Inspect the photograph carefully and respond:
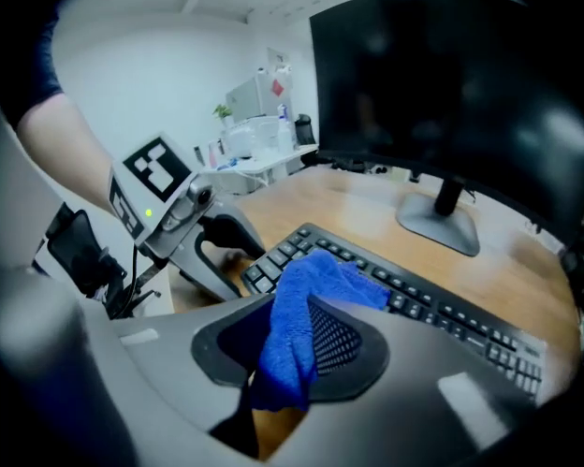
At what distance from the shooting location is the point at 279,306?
98 millimetres

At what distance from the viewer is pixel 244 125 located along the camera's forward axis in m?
0.766

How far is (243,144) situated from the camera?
83.5 centimetres

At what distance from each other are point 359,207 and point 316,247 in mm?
171

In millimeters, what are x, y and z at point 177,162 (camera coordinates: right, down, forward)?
(-116, -71, 110)

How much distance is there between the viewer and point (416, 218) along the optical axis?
0.738ft

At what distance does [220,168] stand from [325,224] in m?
0.875

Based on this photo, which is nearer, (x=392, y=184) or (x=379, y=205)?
(x=379, y=205)

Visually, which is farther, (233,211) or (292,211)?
(292,211)

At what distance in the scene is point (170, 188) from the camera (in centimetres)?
10.7

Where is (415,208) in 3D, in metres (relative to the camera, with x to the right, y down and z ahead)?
(0.269, -0.053, 0.248)

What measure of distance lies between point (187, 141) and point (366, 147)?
1.709 metres

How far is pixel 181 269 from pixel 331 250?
17.7 cm

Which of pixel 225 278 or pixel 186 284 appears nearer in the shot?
pixel 225 278

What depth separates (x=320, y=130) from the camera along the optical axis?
0.954 feet

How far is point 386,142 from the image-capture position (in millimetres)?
204

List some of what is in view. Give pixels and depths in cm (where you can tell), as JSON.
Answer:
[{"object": "keys", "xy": [414, 301], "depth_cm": 11.1}, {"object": "cloth", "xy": [293, 343]}]

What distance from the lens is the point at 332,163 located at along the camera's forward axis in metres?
1.717
